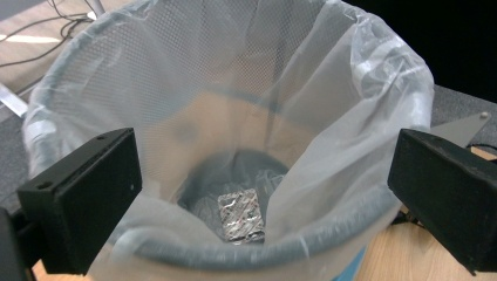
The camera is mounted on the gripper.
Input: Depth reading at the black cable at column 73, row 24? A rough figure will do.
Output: roughly 172 cm
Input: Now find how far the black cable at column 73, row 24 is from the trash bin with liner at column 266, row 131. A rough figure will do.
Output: roughly 199 cm
